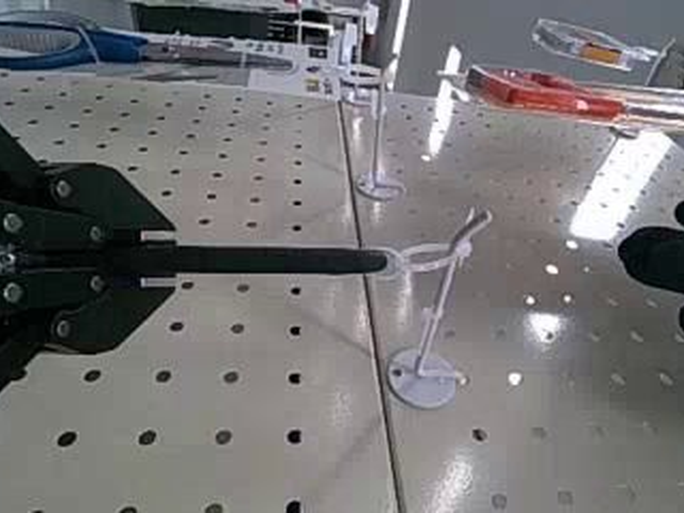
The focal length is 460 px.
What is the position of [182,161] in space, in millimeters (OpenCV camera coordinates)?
(-117, -70, 346)

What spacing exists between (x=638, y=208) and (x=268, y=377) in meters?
0.349

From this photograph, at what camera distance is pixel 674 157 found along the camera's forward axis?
489mm

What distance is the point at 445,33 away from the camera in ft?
11.034

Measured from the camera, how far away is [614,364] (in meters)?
0.244

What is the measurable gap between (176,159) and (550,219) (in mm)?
287

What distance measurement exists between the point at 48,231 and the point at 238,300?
148 millimetres

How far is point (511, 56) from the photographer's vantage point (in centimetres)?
253.1

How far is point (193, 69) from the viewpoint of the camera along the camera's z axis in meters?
0.266

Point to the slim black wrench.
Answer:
[261,261]

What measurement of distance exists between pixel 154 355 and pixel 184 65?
6.51 inches

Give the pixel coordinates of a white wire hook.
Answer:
(428, 261)

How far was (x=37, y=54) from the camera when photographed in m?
0.263

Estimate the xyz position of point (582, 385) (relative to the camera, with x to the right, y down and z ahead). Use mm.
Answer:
(123, 66, 230)

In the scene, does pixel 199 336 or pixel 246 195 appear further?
pixel 246 195

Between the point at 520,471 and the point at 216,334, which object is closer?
the point at 520,471

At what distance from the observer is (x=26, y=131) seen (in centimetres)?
35.1

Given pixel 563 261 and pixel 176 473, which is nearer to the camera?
pixel 176 473

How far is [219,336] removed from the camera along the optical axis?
0.226 m
